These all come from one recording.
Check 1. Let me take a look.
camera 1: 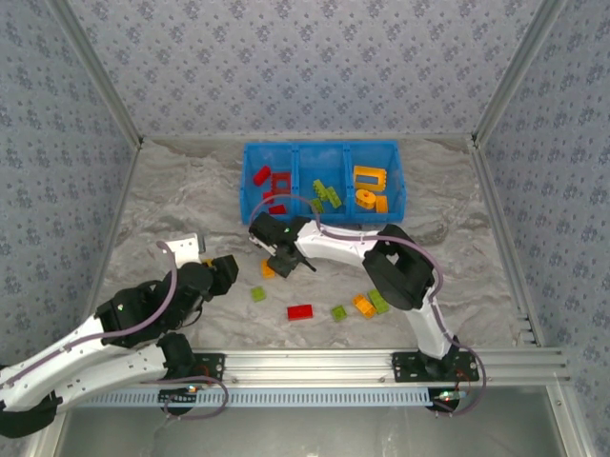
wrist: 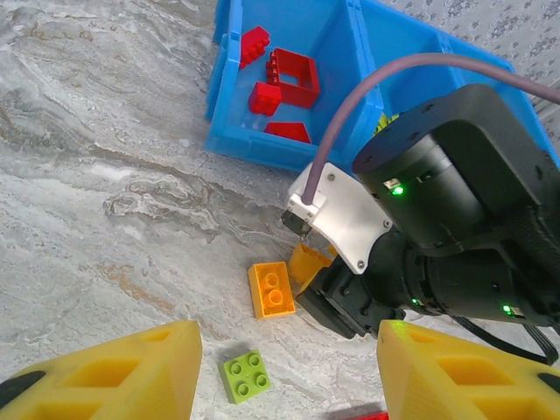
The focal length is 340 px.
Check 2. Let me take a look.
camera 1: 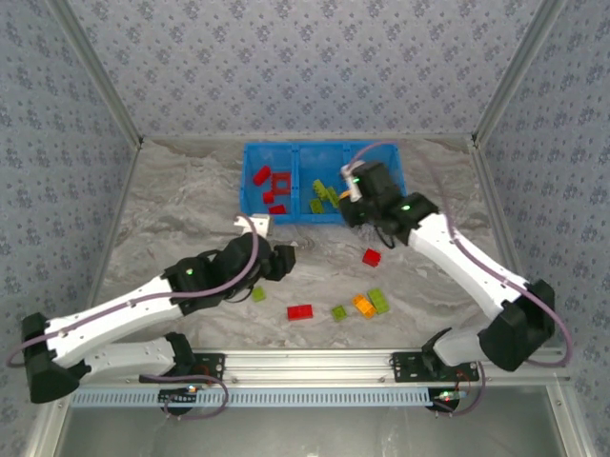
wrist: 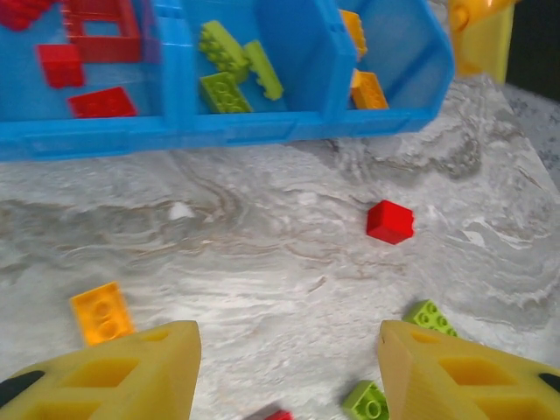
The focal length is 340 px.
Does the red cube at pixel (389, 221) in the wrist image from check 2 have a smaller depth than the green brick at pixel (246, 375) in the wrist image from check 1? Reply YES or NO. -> NO
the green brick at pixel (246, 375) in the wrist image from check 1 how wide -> around 3.5 centimetres
